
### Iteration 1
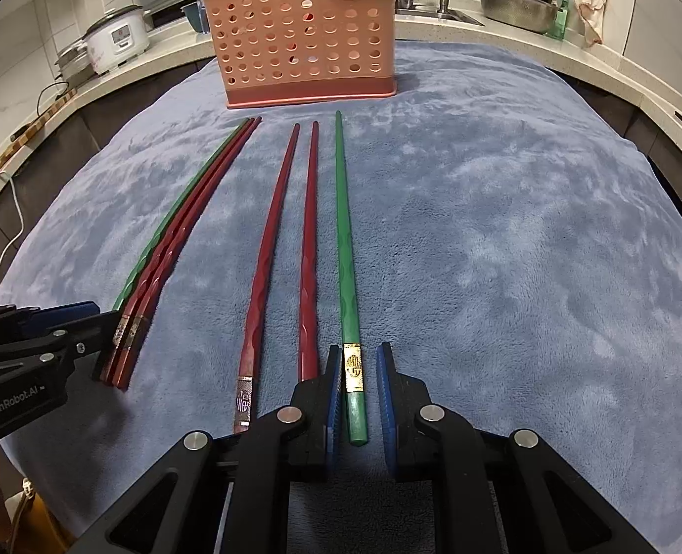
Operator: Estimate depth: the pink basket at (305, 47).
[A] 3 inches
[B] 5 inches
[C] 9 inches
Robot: [C]
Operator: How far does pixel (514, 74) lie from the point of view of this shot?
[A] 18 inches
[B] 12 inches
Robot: [B]
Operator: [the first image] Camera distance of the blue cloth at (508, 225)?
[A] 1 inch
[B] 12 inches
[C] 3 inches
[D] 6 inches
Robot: [D]

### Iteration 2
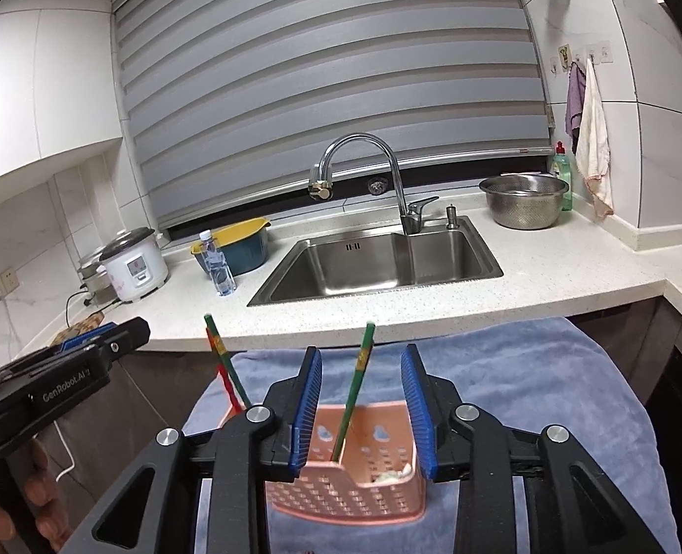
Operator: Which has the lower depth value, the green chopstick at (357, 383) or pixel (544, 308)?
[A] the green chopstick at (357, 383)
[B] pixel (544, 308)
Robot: [A]
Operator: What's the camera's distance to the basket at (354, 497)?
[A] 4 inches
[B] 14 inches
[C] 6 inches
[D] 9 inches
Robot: [D]
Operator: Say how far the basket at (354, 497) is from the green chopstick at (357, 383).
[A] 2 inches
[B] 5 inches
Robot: [B]

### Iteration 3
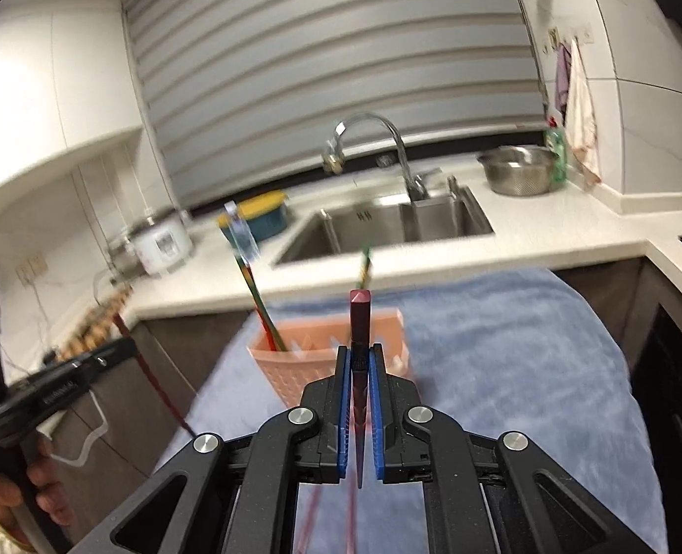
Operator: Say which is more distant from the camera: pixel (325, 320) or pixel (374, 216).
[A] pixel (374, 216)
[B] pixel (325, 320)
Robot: [A]
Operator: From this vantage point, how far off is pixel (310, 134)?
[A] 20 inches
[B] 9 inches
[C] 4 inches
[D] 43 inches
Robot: [D]
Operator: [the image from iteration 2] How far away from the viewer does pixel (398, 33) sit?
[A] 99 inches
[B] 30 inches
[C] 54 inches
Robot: [B]

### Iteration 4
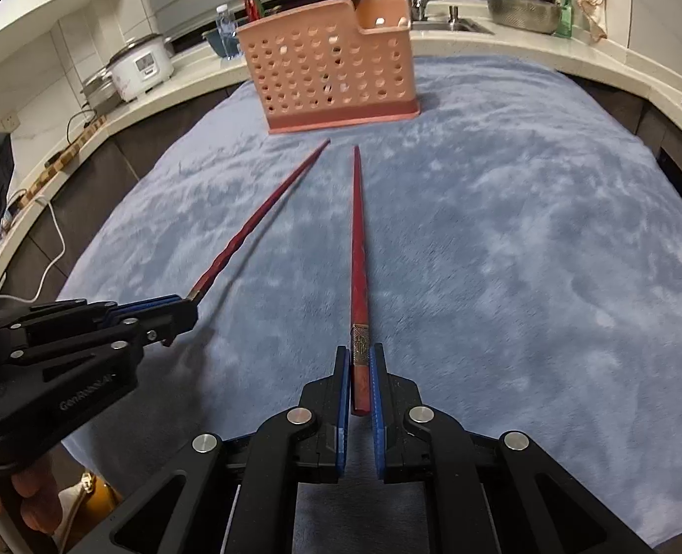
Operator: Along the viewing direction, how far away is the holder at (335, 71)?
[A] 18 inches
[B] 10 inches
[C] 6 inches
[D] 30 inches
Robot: [B]
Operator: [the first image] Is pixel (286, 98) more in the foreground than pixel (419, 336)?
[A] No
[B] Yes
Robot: [A]
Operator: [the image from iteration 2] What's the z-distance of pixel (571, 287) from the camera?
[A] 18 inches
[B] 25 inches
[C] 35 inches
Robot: [A]
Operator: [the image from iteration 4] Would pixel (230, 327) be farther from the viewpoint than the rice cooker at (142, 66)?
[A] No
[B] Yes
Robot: [A]
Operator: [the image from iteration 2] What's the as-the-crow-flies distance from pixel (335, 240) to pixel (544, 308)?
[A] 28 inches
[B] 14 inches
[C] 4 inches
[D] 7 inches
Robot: [A]
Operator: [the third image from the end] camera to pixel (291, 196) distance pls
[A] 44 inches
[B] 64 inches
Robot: [A]
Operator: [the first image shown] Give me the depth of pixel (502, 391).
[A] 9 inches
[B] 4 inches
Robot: [B]
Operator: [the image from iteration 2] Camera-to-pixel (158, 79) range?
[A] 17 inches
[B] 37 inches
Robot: [B]
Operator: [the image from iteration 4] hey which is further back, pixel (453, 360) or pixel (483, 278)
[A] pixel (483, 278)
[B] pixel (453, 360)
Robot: [A]
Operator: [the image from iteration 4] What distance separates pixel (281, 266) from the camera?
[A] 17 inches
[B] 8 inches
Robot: [B]
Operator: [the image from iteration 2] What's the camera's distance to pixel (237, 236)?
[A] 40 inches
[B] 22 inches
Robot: [A]
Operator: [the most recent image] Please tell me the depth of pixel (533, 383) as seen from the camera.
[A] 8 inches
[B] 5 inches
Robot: [B]
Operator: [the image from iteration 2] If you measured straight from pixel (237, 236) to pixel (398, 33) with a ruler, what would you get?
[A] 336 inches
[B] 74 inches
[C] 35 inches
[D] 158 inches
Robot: [C]
